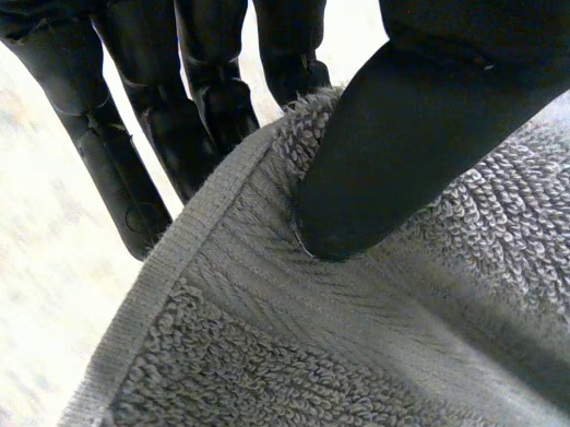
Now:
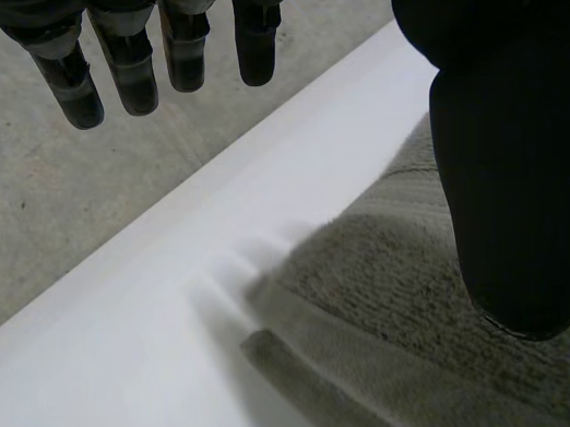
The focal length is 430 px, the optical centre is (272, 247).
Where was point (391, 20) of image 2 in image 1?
hidden
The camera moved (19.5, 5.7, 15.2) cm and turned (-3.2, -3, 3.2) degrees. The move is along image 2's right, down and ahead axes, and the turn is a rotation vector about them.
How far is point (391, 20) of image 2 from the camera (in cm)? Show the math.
Same point in image 1: hidden, so can't triangulate
Estimated depth ≈ 67.9 cm
